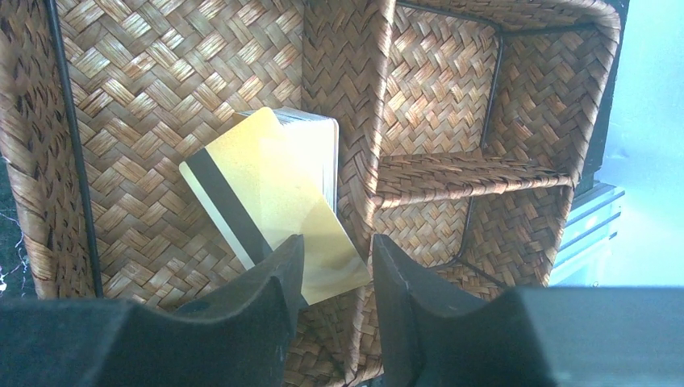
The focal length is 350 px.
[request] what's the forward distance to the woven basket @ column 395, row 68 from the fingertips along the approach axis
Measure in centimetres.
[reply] 11.6 cm
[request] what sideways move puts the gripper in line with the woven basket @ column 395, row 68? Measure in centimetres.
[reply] Right: 4.2 cm
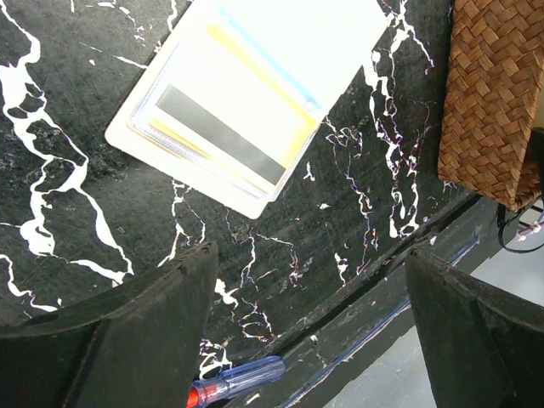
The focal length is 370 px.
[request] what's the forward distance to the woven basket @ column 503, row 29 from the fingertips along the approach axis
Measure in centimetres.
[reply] 17.4 cm
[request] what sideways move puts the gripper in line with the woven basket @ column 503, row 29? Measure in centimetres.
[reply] Right: 13.2 cm
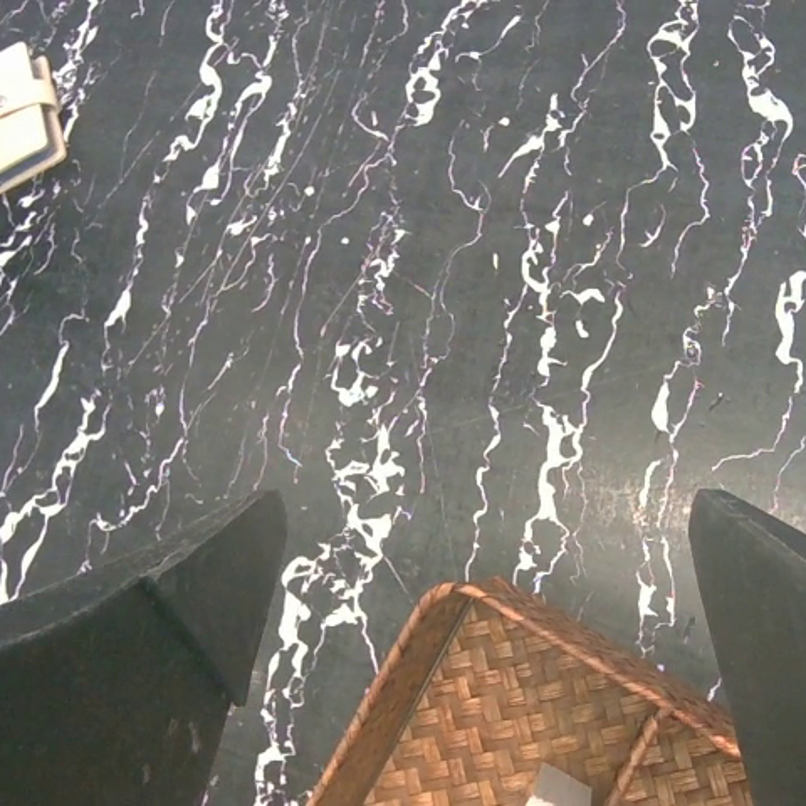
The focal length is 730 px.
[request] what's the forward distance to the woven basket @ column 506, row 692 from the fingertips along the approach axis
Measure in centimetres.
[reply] 4.7 cm
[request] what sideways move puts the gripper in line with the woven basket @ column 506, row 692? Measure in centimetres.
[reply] Right: 1.4 cm
